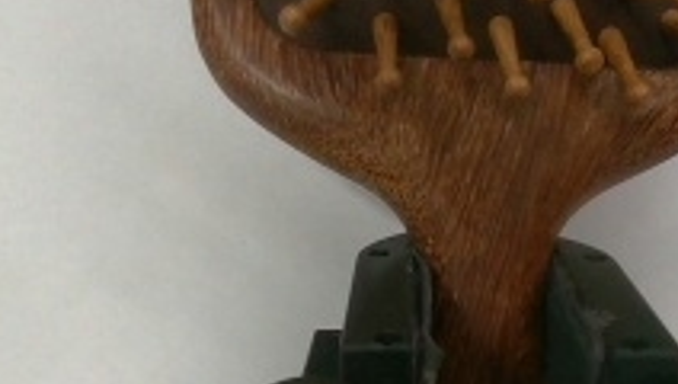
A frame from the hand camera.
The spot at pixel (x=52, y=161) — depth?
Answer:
Roughly 16.8 centimetres.
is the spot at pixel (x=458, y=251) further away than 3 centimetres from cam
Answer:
Yes.
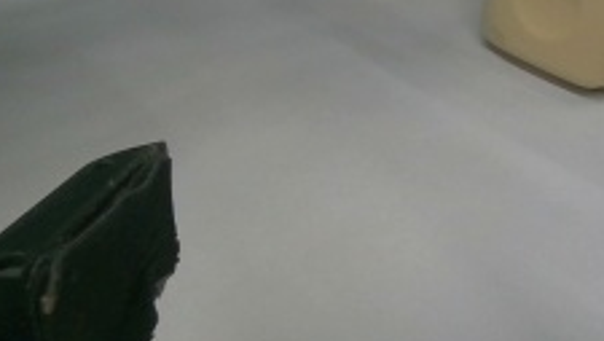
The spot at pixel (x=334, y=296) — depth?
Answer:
Roughly 20.7 centimetres.
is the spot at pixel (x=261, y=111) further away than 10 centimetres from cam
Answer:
Yes.
